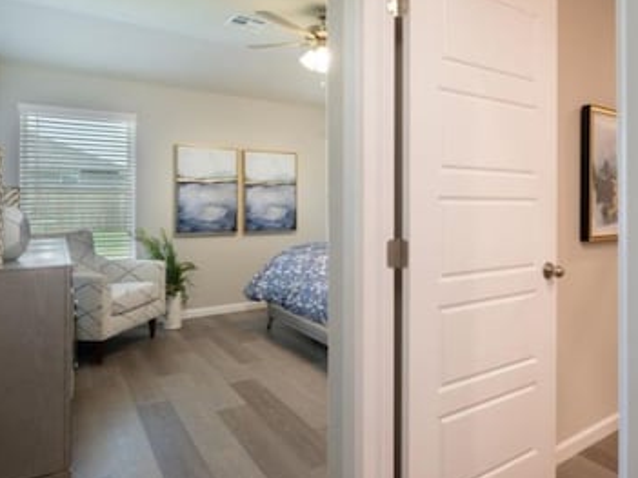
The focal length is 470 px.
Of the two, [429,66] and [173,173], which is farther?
[173,173]

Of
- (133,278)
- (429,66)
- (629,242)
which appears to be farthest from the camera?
(133,278)

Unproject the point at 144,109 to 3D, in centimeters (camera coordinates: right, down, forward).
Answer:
(-170, -132, 502)

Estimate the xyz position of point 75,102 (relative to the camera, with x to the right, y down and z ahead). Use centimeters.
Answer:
(-223, -131, 480)

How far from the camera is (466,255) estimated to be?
159 cm

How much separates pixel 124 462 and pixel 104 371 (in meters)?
1.39

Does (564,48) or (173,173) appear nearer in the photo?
(564,48)

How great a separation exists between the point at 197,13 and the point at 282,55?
998 millimetres

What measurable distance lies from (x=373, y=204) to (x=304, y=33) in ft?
7.61

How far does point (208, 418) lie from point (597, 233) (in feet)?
7.75

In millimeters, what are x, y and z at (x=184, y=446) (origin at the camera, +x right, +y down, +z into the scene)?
(-642, 1034, 2610)

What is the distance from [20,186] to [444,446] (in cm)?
448

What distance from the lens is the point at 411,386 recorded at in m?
1.50

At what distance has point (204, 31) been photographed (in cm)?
398

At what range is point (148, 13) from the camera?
3677 millimetres

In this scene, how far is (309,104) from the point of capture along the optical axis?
5.75 m

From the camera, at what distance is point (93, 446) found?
2682mm

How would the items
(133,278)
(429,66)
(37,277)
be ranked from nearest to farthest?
(429,66), (37,277), (133,278)

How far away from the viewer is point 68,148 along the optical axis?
4.81 m

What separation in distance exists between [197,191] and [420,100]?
4.12 m

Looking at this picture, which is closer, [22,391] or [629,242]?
[629,242]

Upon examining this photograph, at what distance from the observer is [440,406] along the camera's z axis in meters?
1.56

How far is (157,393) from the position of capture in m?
3.30
